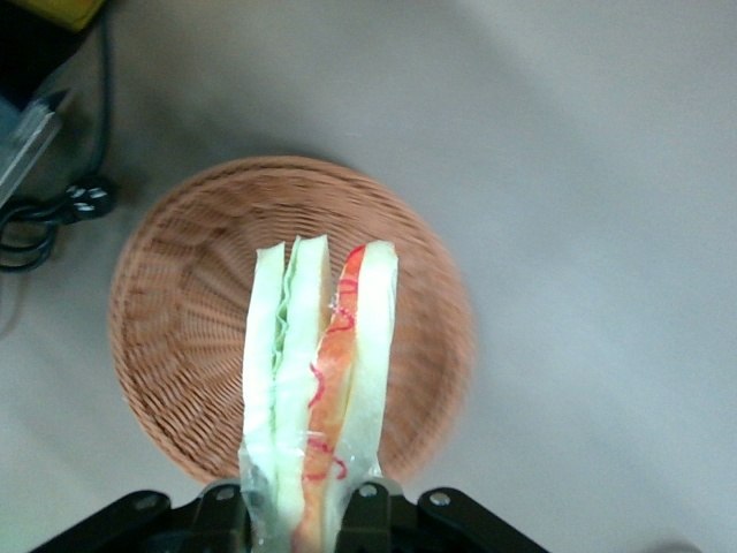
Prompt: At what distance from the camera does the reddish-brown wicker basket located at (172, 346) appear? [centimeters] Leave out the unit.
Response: 39.6

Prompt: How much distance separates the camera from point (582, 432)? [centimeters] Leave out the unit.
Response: 39.4

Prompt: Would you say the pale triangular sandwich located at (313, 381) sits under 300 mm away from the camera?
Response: yes

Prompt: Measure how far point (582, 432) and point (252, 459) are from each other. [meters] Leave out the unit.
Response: 0.364

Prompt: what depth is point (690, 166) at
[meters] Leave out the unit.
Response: 0.348

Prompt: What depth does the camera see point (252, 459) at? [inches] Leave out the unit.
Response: 4.5

